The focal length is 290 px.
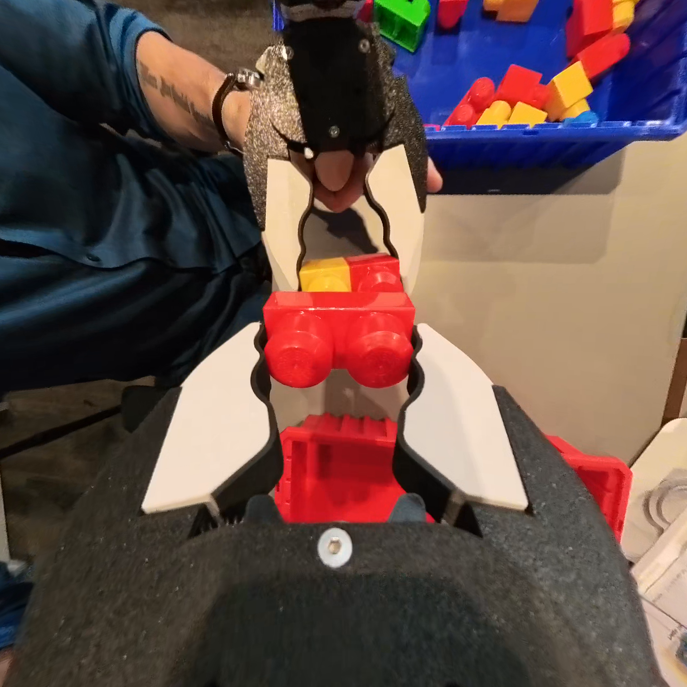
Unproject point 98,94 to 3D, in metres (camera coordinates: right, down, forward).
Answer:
(-0.276, -0.280, 0.325)

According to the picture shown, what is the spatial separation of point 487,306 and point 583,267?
133 mm

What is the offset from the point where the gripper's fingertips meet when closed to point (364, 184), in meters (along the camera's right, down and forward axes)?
(0.015, -0.091, 0.036)

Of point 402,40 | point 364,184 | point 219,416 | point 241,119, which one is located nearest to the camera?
point 219,416

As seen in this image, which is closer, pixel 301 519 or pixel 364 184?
pixel 364 184

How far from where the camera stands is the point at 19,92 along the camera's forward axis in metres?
0.288

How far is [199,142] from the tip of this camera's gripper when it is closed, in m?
0.365

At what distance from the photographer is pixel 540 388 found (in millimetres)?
425

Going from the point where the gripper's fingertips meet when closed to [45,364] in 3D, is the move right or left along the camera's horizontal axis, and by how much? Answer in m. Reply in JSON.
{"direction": "left", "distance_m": 0.360}

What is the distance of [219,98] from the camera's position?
273 millimetres

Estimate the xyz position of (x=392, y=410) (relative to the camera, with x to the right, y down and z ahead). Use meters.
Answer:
(0.077, 0.105, 0.453)

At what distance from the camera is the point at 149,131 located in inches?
14.74

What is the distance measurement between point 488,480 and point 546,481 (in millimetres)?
13

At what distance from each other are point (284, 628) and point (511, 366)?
0.461 metres

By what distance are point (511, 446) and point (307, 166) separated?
0.207m

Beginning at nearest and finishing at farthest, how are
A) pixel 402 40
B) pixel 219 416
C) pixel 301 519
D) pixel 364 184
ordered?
pixel 219 416, pixel 364 184, pixel 402 40, pixel 301 519

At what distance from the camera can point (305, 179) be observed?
0.172 meters

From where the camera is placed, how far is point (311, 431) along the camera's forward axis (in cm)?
36.6

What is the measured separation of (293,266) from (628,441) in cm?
54.3

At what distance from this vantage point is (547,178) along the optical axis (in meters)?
0.386

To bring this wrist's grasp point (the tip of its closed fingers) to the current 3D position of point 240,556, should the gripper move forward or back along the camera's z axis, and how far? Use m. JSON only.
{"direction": "back", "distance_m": 0.096}

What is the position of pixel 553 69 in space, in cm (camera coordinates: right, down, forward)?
(26.6, -34.8, 36.5)

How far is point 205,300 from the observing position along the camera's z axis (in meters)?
0.506

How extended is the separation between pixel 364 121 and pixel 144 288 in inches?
14.48

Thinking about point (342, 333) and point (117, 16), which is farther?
point (117, 16)

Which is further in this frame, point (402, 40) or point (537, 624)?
point (402, 40)

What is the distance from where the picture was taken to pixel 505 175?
39.1 cm
